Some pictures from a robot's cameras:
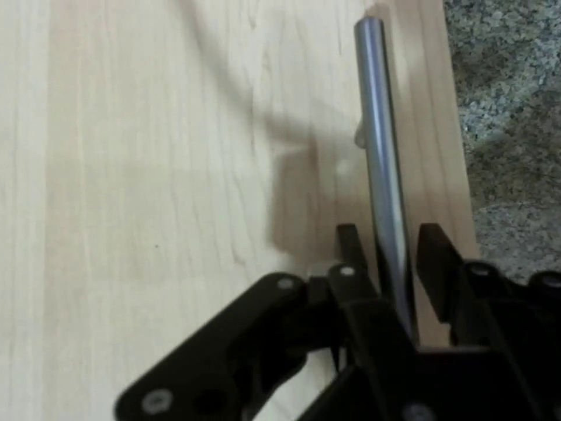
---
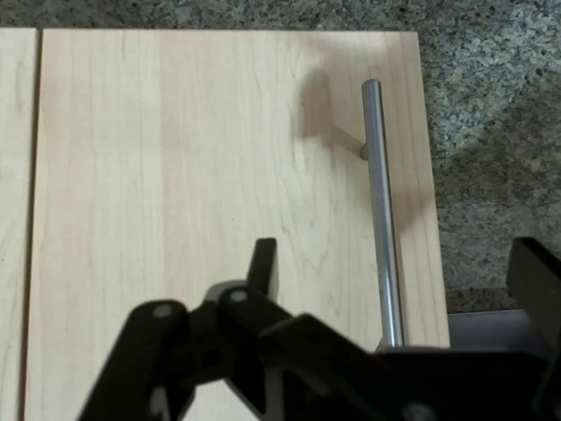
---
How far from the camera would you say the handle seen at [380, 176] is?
~9.3 inches

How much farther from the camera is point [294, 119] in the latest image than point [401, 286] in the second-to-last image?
5.7 inches

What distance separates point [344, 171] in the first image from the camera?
~7.1 inches

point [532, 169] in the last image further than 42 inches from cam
No

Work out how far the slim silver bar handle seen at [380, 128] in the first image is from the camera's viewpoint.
~5.8 inches

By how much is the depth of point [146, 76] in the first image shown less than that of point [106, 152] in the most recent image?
3.4 inches

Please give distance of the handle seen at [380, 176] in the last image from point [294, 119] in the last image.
~3.0 inches

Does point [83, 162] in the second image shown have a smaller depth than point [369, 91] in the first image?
No

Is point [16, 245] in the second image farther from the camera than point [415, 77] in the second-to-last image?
Yes

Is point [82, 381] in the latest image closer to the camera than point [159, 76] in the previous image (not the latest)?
No

